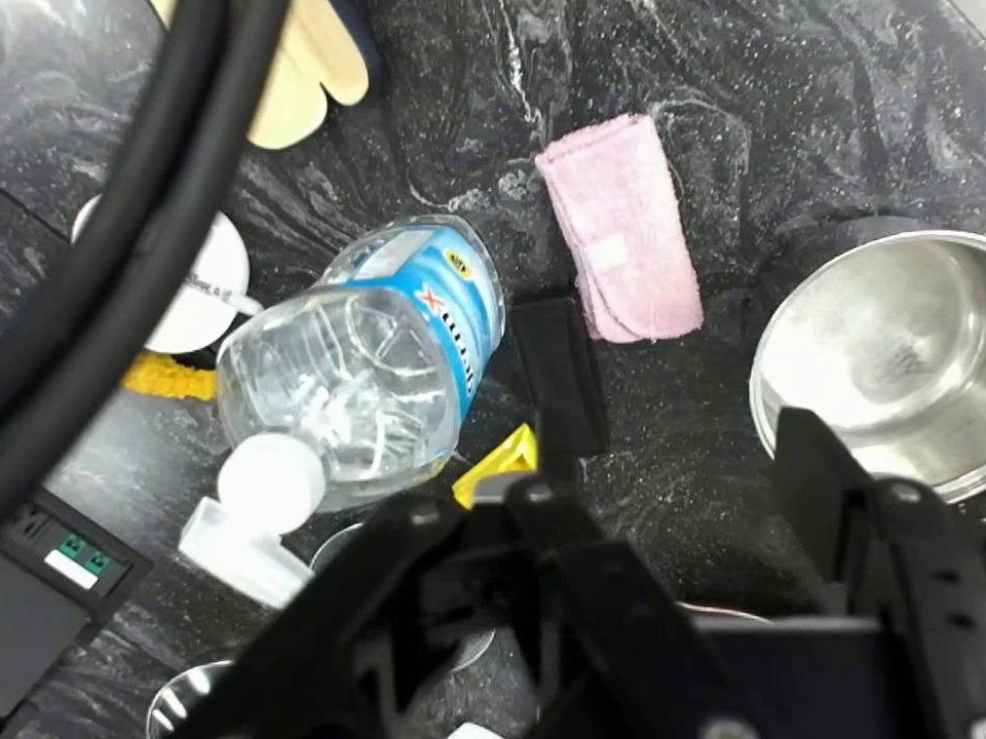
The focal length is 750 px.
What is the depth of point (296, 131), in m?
0.485
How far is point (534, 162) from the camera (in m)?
0.505
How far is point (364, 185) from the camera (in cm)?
52.3
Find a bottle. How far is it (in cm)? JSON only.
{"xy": [348, 373], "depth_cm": 35.1}
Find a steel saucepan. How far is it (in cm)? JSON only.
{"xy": [919, 345], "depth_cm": 52.4}
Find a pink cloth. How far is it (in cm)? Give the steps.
Location: (604, 170)
Endpoints: (590, 127), (657, 337)
Size in the image = √((657 − 590)² + (337 − 127)²) = 220 px
True size ≈ 14.5 cm
Distance = focal length × true size ÷ size in the image = 750 × 14.5 ÷ 220 = 49.4 cm
